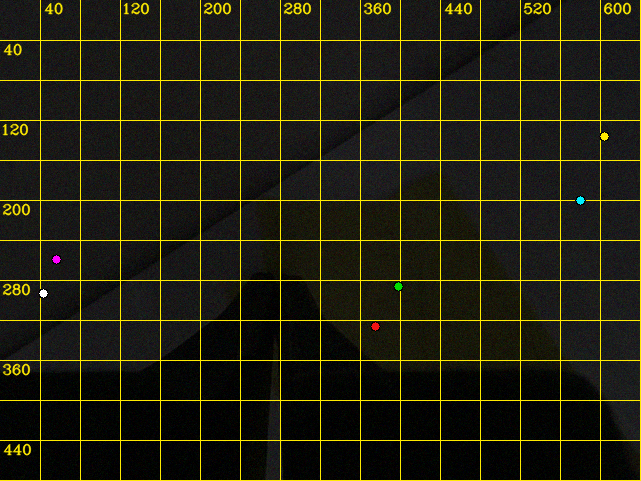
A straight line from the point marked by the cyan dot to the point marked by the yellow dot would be 5.0 cm long.
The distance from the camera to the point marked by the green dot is 35.9 cm.
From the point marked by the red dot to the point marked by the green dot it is 3.3 cm.
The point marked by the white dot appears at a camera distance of 38.7 cm.
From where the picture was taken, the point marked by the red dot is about 35.2 cm away.
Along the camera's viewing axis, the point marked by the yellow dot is 36.2 cm out.
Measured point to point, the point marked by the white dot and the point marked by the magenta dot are 5.5 cm apart.
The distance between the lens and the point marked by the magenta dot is 35.0 cm.
